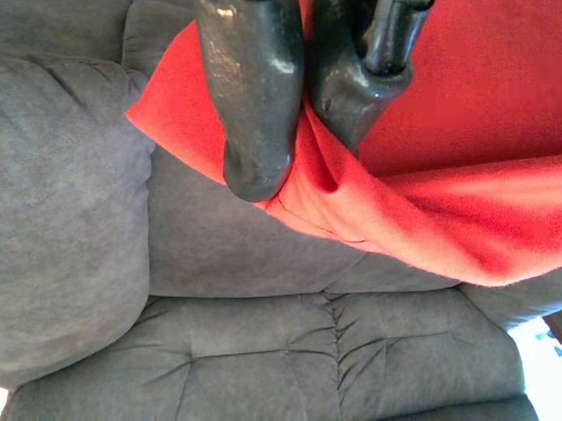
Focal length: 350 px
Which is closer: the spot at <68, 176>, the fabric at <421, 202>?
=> fabric at <421, 202>
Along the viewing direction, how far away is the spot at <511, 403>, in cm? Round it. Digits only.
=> 101
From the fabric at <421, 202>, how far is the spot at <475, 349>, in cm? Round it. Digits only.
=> 114
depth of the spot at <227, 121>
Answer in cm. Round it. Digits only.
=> 6
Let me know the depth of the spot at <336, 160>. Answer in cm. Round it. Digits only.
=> 6
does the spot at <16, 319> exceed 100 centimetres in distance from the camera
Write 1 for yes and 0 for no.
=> 0
